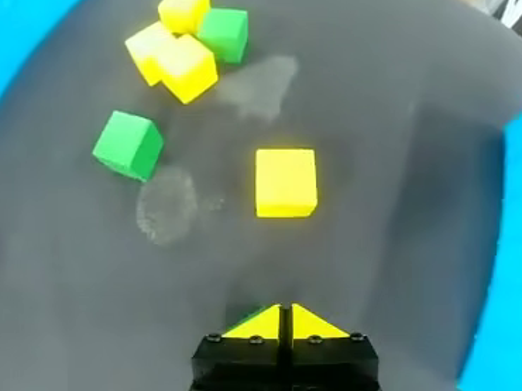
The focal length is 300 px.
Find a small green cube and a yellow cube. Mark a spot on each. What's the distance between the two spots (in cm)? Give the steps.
Small green cube: pixel (220, 33), depth ≈ 17.1 cm
Yellow cube: pixel (285, 171), depth ≈ 14.9 cm
Difference in the image plane ≈ 10.7 cm
Depth difference = 17.1 - 14.9 = 2.2 cm
Straight-line distance = √(difference in the image plane² + depth difference²) = √(10.7² + 2.2²) = 10.9 cm
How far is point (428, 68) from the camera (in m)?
0.215
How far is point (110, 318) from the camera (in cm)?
14.6
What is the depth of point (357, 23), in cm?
22.0
